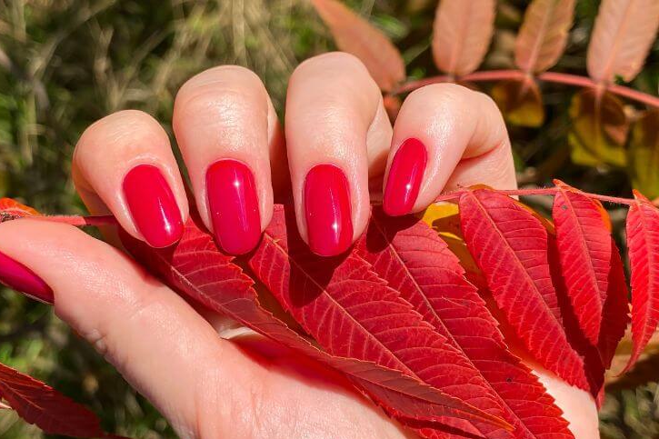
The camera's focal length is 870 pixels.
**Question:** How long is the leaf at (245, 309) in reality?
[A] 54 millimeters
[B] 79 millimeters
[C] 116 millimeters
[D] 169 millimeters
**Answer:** [B]

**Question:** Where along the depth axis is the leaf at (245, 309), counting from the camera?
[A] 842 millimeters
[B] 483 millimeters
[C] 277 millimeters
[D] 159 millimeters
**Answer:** [D]

